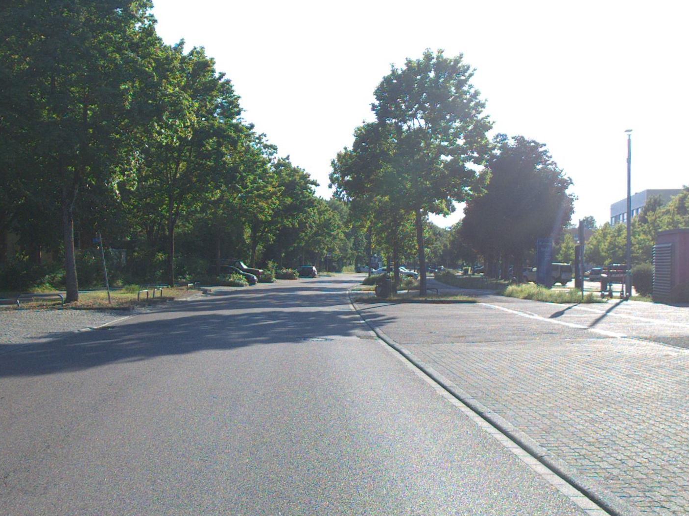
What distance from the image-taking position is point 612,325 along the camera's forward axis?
19.5 m

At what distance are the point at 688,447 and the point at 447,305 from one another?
23.2 m

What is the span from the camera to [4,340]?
1633cm

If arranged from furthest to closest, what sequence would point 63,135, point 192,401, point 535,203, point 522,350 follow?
point 535,203 → point 63,135 → point 522,350 → point 192,401

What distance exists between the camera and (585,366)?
12.4m

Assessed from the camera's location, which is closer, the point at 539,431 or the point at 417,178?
the point at 539,431

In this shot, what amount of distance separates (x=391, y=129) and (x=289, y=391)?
26.2 meters

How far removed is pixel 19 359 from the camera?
43.8 feet

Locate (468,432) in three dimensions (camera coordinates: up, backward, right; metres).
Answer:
(-1.59, -7.60, 1.19)

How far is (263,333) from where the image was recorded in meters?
18.7

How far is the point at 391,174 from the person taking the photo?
3406cm

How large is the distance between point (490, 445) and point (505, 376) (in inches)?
177

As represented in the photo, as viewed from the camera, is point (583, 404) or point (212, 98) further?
point (212, 98)

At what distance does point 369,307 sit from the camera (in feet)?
99.5

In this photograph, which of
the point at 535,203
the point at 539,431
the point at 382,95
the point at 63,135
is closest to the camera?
the point at 539,431

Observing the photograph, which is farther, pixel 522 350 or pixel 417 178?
pixel 417 178

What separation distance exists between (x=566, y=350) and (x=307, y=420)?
8.05 metres

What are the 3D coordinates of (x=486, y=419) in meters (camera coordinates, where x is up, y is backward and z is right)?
(-1.60, -8.26, 1.47)

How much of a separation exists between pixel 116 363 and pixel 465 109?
2538 cm

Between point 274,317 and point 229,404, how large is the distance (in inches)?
630

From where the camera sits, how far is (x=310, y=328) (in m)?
20.4

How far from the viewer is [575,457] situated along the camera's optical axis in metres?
6.65

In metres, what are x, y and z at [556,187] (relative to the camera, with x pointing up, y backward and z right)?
(5.05, -60.17, 15.90)
